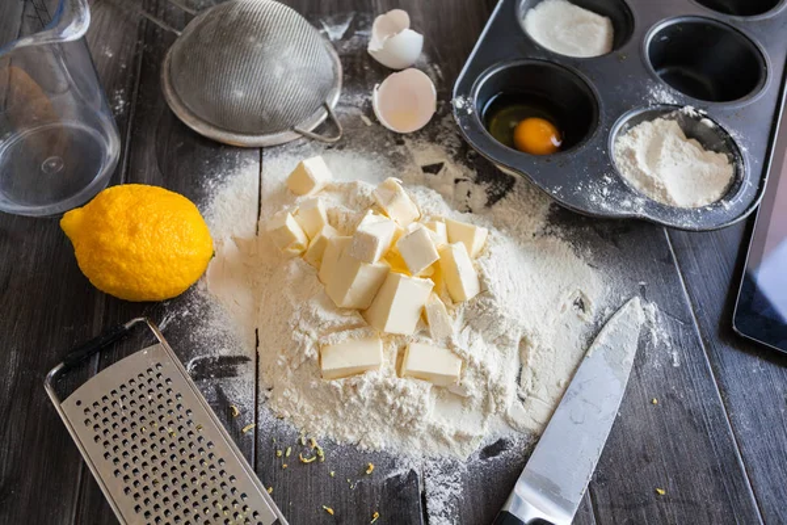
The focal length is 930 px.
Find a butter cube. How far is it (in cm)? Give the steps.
Location: (399, 303)
Edges: (375, 327), (423, 280)
Size in pixels = √((423 - 375)² + (327 - 280)²) = 67 px
Actual size ≈ 3.5 cm
Distance from the camera = focal length × actual size / size in pixels = 930 × 3.5 / 67 = 48.6 cm
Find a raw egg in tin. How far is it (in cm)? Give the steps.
Location: (526, 122)
Edges: (484, 108), (565, 138)
Size in pixels = √((565 - 484)² + (138 - 108)²) = 86 px
Actual size ≈ 5.7 cm
Distance from the camera = focal length × actual size / size in pixels = 930 × 5.7 / 86 = 61.6 cm
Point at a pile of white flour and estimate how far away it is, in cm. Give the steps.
Location: (485, 336)
Edges: (210, 265), (584, 348)
Size in pixels = √((584 - 210)² + (348 - 265)²) = 383 px
Actual size ≈ 21.3 cm
Distance from the camera = focal length × actual size / size in pixels = 930 × 21.3 / 383 = 51.7 cm
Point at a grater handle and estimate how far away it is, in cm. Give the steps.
Location: (95, 345)
Edges: (63, 364), (130, 326)
Size in pixels = √((130 - 63)² + (364 - 326)²) = 77 px
Actual size ≈ 4.2 cm
Distance from the camera = focal length × actual size / size in pixels = 930 × 4.2 / 77 = 50.7 cm
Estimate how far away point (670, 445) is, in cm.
50.9
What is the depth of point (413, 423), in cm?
49.2
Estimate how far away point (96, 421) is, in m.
0.48
